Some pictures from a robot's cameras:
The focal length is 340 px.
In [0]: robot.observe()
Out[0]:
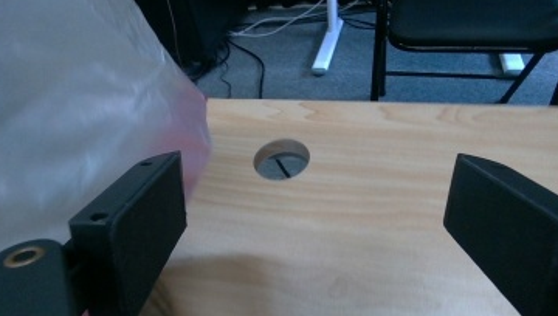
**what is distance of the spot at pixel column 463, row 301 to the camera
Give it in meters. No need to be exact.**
Approx. 0.2 metres

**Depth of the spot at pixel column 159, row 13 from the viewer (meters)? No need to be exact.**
Approx. 1.4 metres

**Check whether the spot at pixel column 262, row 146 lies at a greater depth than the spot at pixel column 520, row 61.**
No

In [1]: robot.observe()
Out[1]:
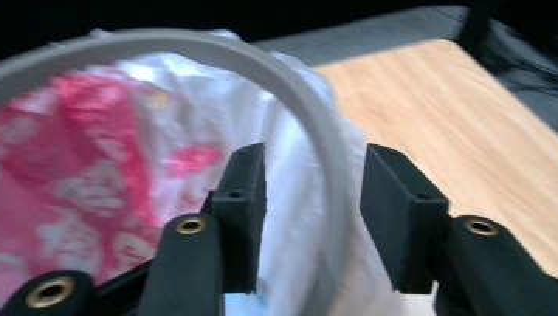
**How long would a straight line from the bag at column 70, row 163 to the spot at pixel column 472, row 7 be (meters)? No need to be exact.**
Approx. 1.5 metres

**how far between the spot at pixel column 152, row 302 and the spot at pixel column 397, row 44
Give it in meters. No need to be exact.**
Approx. 1.6 metres

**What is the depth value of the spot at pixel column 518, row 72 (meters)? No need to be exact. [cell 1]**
Approx. 1.4 metres

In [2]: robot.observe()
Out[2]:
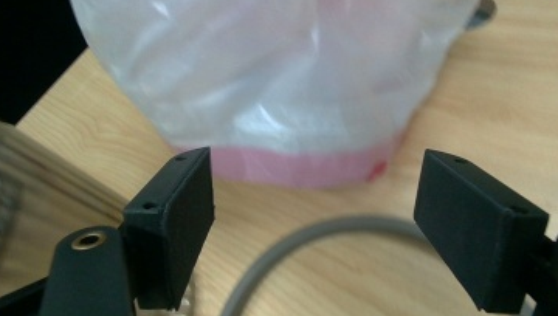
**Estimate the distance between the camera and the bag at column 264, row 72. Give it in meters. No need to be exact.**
Approx. 0.2 metres

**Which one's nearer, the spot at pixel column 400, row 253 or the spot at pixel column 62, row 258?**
The spot at pixel column 62, row 258

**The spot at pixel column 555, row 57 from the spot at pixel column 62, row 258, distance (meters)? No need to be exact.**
Approx. 0.3 metres

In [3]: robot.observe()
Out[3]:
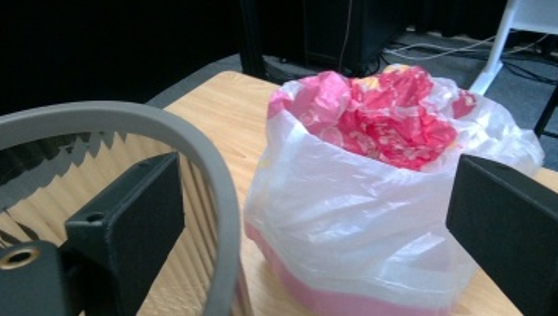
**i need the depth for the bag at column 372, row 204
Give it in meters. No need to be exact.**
Approx. 0.2 metres

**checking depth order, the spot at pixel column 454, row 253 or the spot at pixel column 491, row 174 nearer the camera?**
The spot at pixel column 491, row 174

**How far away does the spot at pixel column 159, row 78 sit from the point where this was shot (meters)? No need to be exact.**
Approx. 1.6 metres

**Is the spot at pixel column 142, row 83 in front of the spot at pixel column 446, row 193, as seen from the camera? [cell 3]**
No

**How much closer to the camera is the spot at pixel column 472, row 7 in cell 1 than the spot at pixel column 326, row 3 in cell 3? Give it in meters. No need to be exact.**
0.2 metres

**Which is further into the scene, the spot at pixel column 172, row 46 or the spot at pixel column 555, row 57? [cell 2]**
The spot at pixel column 555, row 57

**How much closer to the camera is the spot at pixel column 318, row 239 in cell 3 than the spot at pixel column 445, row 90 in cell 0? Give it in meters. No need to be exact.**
1.0 metres

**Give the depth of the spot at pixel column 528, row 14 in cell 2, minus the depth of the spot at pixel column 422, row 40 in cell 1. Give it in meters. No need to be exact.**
-1.1 metres

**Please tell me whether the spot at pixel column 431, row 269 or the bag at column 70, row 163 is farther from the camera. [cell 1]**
The bag at column 70, row 163

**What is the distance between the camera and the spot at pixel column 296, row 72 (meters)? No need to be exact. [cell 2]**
Approx. 0.2 metres

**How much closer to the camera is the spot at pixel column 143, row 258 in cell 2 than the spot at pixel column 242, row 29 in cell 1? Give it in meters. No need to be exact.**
1.3 metres

